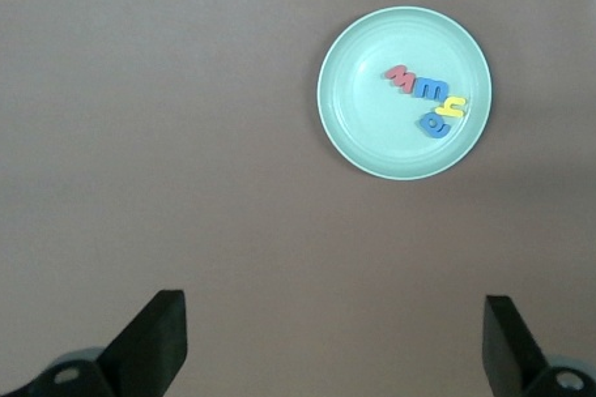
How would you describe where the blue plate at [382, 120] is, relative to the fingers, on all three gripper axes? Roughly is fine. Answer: Right by 1 in, up by 1 in and forward by 18 in.
